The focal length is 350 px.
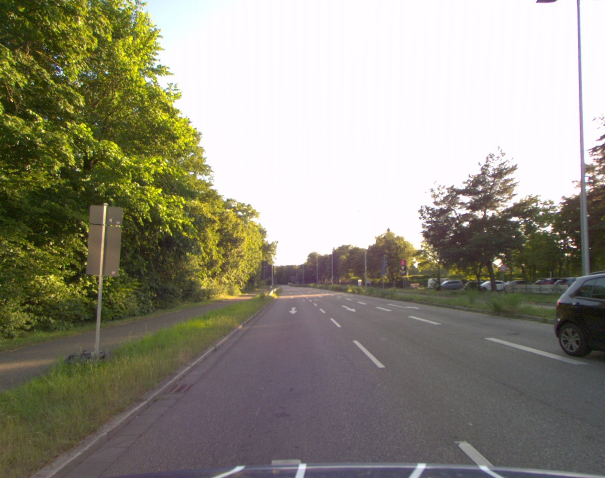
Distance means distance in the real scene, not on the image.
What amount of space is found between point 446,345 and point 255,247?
49351 millimetres

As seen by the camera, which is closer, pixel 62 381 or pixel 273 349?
pixel 62 381

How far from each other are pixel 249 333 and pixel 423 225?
3321 cm

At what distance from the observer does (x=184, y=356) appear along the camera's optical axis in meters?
7.31

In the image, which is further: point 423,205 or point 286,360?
point 423,205

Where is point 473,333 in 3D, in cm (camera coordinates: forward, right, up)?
(1016, 511, -284)

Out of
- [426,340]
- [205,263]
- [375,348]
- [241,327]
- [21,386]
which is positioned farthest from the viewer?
[205,263]

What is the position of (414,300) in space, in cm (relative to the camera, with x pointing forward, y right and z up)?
(2380, 771, -426)

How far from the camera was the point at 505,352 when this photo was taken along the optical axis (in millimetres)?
7452

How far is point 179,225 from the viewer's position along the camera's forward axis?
13521 millimetres

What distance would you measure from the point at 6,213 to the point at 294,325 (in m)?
9.70

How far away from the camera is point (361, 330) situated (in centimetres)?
1177

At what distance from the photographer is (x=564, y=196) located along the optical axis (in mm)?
46095

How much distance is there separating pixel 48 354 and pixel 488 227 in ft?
144

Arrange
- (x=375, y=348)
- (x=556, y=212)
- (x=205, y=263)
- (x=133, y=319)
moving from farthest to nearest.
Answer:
(x=556, y=212), (x=205, y=263), (x=133, y=319), (x=375, y=348)

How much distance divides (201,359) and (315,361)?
254 centimetres

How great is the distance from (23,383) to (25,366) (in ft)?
4.65

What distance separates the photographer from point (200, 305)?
2403 cm

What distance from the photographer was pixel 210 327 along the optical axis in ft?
38.1

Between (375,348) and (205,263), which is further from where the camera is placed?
(205,263)

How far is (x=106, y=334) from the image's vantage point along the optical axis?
10828 millimetres

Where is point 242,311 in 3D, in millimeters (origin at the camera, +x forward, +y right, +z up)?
(18113, -3136, -3838)

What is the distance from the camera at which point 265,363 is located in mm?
7286
